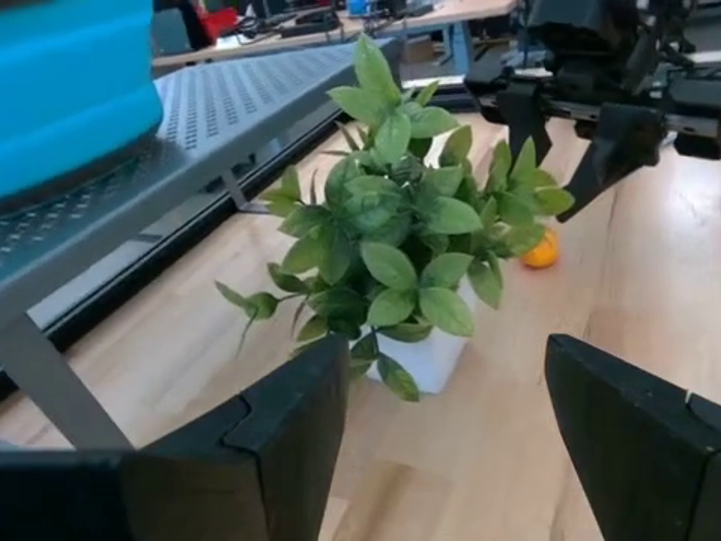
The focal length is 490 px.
> which one is more distant the point at x=27, y=62 or the plant at x=446, y=353
the plant at x=446, y=353
> how far the point at x=556, y=24 from the plant at x=446, y=353
approximately 20 centimeters
> Tell me how far into the scene the point at x=550, y=486 sits, measured from the camera.
approximately 21 centimeters
> Need depth of the point at x=153, y=275 from the camera.
approximately 48 centimeters
> Of the point at x=260, y=301 and the point at x=556, y=311, which is a longer way from the camera?
the point at x=556, y=311
> I'd like the distance from the camera to the point at x=556, y=24.
approximately 27 centimeters
> From the point at x=556, y=311, how far is the point at x=260, y=301?
approximately 18 centimeters
